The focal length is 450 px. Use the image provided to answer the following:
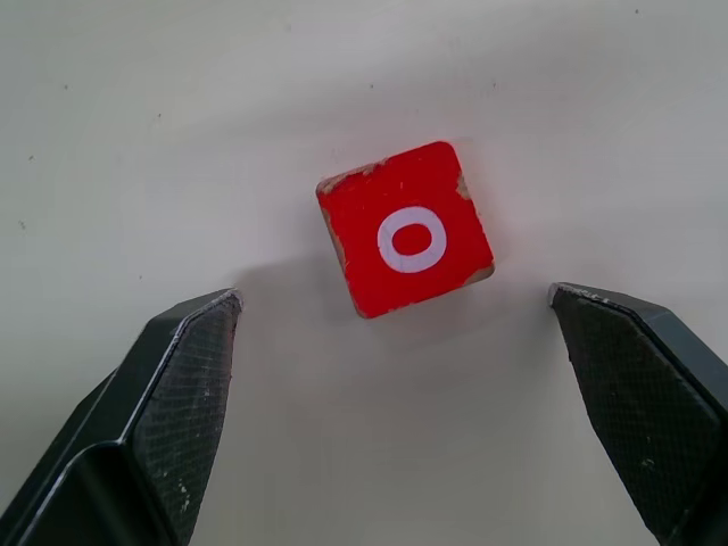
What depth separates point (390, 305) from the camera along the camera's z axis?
89 millimetres

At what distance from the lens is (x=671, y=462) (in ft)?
0.21

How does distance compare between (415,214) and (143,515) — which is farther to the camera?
(415,214)

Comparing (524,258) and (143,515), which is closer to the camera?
(143,515)

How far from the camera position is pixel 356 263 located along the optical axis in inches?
3.50

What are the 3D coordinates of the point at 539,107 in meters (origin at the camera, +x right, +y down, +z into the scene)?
(0.040, -0.037, 0.100)

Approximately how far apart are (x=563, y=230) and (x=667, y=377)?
43mm

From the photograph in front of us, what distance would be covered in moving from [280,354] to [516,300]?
0.05 metres

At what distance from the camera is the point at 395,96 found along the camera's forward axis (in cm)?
10.1

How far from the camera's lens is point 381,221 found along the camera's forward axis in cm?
8.9

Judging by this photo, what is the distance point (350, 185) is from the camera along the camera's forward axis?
8.9cm

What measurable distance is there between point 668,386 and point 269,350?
7.3 cm

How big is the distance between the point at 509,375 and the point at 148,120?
0.10 meters

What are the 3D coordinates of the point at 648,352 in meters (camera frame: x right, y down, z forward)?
(0.044, 0.012, 0.067)

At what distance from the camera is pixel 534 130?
10.0 cm

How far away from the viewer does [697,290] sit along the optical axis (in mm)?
97

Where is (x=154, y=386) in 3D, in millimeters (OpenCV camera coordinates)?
(-29, 16, 62)

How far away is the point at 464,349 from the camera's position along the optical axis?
9.7 centimetres

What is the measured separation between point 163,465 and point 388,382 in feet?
0.16

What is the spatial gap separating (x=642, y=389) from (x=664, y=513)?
0.02 m
